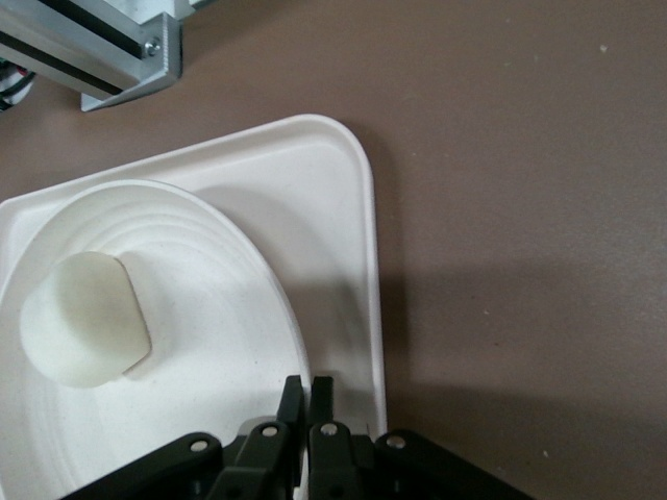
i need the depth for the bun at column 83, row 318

Maybe 18.8 cm.

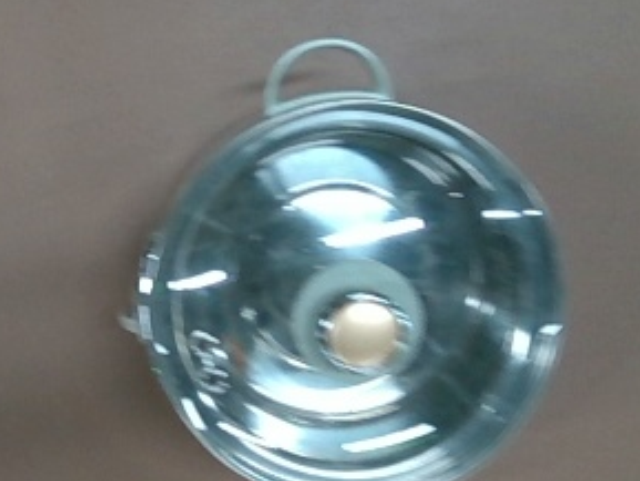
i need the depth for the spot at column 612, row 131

Maybe 63.3 cm.

